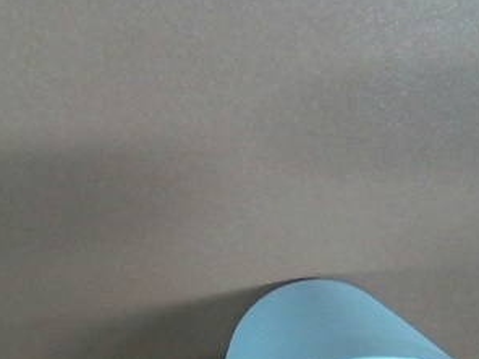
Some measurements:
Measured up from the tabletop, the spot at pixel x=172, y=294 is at 0.0 inches.
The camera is 7.6 inches above the tabletop.
